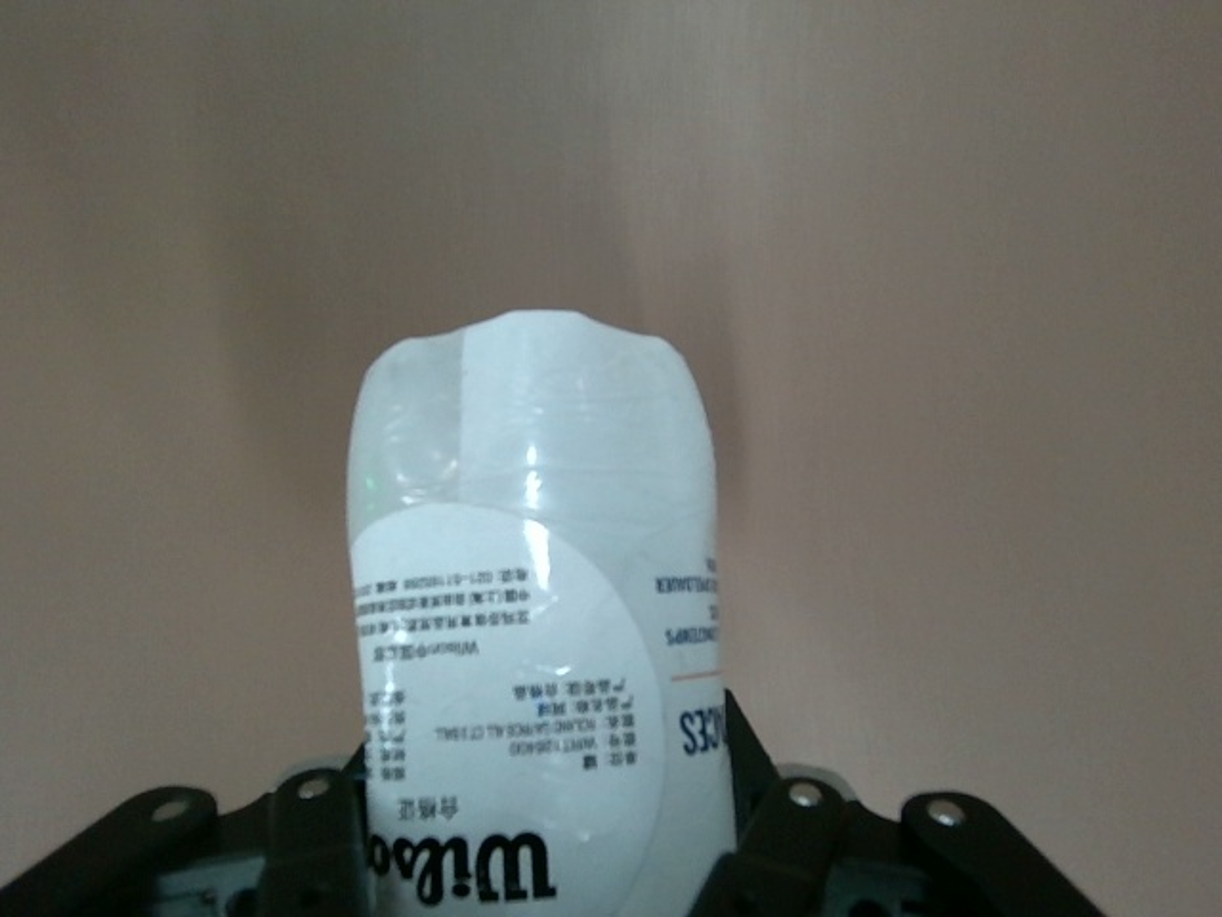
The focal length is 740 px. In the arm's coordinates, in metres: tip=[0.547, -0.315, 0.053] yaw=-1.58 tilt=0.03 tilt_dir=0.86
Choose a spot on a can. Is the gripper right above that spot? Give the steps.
Can: pixel (531, 652)
Spot straight below the gripper: (586, 660)
Error right in the image ~ 0.001 m
Error up in the image ~ 0.042 m
Image right, in the arm's axes = (cos(yaw), sin(yaw)) = (cos(-1.58), sin(-1.58)) = (-0.009, -1.000)
Image up, in the arm's axes = (-sin(yaw), cos(yaw)) = (1.000, -0.009)
Move = error right * image right + error up * image up = 0.001 * (-0.009, -1.000) + 0.042 * (1.000, -0.009) = (0.042, -0.001) m
New position = tip + move = (0.547, -0.315) + (0.042, -0.001) = (0.589, -0.316) m
Length of the move = sqrt(0.042**2 + (-0.001)**2) = 0.042 m
Lined up (within 0.02 m)? 0.042 >= 0.02, so no
